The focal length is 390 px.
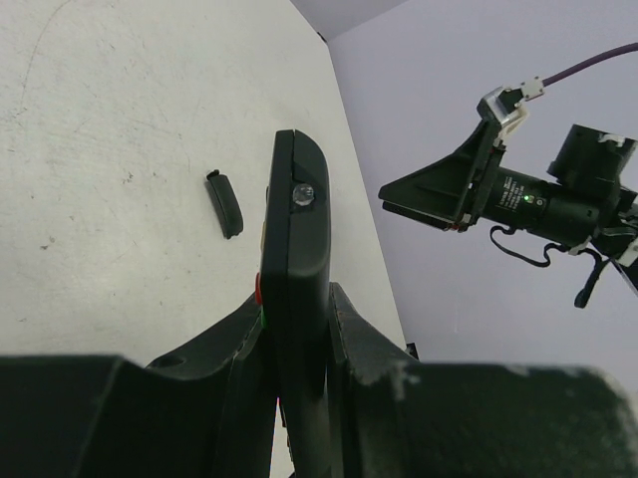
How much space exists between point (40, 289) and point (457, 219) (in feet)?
1.147

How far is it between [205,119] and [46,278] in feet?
0.740

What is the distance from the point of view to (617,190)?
36.7 cm

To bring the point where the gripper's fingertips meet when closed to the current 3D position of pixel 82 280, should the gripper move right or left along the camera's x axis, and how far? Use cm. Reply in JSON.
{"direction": "left", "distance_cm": 13.2}

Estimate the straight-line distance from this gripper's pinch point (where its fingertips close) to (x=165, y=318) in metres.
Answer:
0.165

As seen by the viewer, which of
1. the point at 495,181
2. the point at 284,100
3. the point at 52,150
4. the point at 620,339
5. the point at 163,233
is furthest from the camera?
the point at 620,339

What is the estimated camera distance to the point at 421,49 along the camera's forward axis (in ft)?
2.783

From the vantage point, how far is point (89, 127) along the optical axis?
0.846ft

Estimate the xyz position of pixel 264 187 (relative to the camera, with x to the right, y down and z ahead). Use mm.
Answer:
(-60, -64, 451)

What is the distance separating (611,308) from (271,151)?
0.659 metres

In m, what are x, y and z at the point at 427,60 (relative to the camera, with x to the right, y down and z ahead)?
(0.238, -0.397, 0.842)

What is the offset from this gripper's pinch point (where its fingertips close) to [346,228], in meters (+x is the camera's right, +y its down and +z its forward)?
(0.055, -0.043, 0.522)

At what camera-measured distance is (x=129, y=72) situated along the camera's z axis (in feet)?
0.999

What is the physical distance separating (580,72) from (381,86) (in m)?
0.384

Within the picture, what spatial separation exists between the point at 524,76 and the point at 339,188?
439 mm

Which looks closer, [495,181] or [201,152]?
[201,152]

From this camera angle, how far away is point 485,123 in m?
0.366

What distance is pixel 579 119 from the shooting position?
0.717 meters

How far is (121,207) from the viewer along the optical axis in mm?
264

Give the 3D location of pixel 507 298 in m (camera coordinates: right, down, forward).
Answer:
(0.375, 0.107, 0.765)

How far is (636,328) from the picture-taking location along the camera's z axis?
67.7 centimetres

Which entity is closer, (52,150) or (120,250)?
(52,150)

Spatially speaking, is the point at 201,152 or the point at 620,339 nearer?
the point at 201,152

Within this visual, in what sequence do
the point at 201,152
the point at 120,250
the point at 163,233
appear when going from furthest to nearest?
the point at 201,152 → the point at 163,233 → the point at 120,250

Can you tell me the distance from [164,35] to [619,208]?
0.460 metres

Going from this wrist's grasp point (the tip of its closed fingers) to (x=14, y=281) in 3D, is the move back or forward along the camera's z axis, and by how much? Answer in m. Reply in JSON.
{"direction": "forward", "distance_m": 0.045}

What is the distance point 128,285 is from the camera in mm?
254
